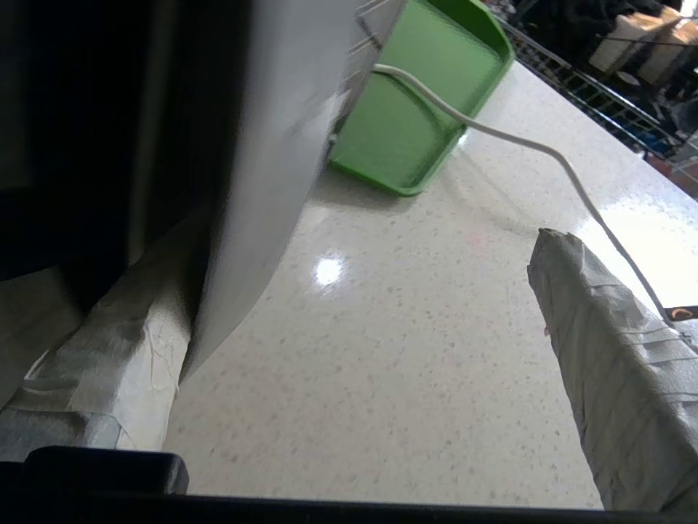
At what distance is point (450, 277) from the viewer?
35.9cm

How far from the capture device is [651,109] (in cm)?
92.1

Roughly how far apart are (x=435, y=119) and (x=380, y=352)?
26.5 cm

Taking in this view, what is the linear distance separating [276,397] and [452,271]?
0.174 m

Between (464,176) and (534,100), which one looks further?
(534,100)

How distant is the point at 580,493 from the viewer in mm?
308

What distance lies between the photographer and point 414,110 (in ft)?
1.498

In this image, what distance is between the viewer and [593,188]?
0.522 meters

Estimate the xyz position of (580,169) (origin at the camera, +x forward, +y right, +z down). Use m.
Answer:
(0.533, 0.257, -0.103)

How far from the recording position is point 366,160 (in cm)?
39.0

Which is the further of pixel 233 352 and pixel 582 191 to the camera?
pixel 582 191

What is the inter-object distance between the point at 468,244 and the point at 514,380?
0.369 feet

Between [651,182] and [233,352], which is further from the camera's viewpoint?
[651,182]

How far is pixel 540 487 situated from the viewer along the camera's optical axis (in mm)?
296

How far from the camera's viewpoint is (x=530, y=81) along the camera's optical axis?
1.985ft

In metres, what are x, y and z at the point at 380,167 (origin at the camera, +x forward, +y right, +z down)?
(0.392, 0.025, -0.079)

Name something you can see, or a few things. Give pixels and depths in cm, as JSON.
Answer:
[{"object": "green tray", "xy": [413, 124], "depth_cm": 44.6}]

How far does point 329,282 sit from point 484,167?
9.08 inches
